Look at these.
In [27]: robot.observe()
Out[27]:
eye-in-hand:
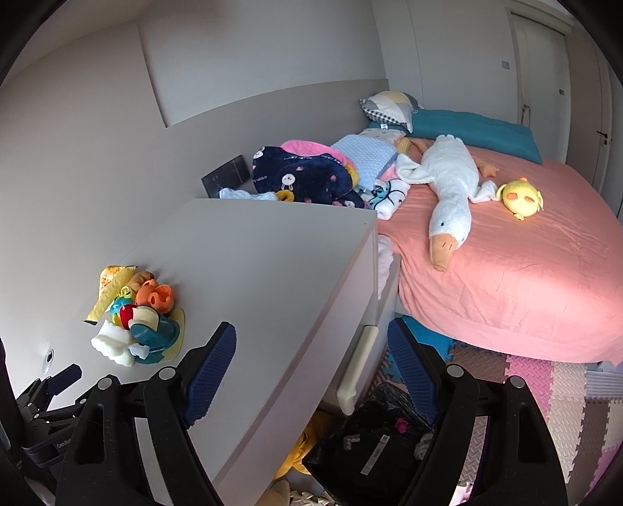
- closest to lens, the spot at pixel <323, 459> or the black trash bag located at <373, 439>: the spot at pixel <323, 459>
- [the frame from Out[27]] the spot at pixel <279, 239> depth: 35.4 centimeters
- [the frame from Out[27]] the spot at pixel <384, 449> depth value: 60.0 centimeters
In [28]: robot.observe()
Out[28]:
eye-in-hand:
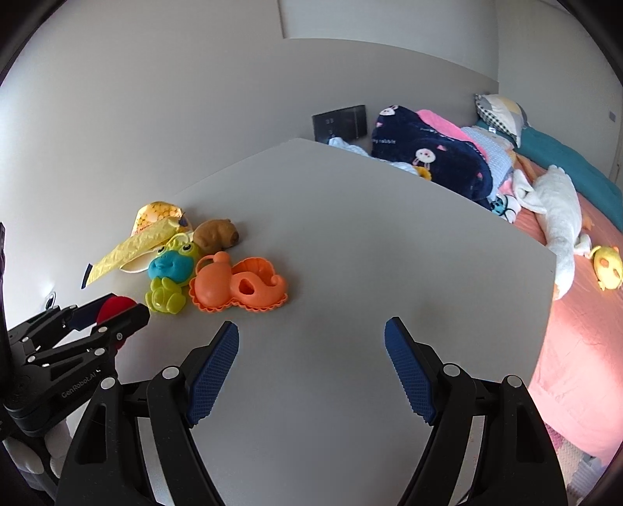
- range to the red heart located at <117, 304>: 14.5 centimeters
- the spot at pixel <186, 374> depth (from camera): 7.4 centimeters
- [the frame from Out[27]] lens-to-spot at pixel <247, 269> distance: 31.9 centimeters
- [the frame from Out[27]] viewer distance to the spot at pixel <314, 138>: 105.2 centimeters
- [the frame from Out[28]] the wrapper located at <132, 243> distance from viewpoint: 20.4 centimeters
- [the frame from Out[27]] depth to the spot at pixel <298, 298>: 26.5 centimeters
